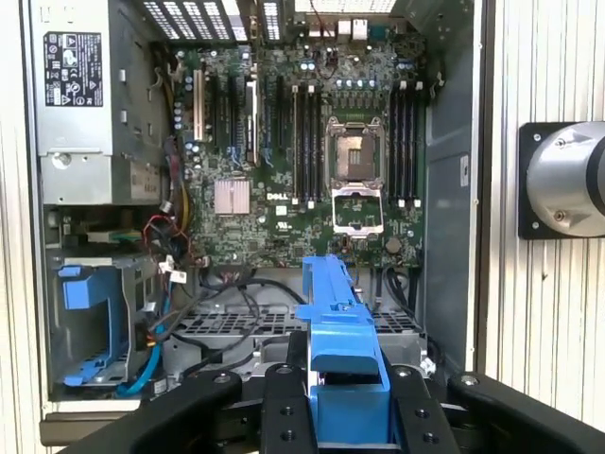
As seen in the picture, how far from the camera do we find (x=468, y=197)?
0.36m

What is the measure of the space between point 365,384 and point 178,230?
37.3cm

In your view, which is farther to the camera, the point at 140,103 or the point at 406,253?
the point at 406,253

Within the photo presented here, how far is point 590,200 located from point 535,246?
0.11m

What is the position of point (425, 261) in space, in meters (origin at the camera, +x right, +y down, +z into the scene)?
(0.164, 0.039, 0.497)

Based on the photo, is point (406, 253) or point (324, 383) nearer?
point (324, 383)

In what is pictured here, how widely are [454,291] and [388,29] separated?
0.33m

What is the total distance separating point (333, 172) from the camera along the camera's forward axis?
0.49 m

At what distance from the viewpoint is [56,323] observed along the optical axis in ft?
1.17

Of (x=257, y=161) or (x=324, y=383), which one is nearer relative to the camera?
(x=324, y=383)

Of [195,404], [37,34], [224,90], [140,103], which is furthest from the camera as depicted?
[224,90]

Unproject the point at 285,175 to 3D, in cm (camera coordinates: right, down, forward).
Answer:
(-2.3, -7.5, 49.4)

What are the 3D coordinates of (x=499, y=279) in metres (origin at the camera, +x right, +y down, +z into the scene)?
(0.283, 0.068, 0.534)

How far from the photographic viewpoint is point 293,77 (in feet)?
1.58

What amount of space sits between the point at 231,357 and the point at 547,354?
0.45 m

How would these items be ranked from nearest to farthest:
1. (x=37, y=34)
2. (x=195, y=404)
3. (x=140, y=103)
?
(x=195, y=404), (x=37, y=34), (x=140, y=103)

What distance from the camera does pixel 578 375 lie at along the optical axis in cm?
54.2

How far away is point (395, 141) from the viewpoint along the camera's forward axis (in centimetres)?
48.9

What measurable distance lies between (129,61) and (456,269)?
395mm

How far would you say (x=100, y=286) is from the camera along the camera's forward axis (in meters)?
0.37

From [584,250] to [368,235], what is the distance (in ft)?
1.08

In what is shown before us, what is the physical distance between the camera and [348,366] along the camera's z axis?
10.7 cm

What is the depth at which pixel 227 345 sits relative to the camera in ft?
1.41
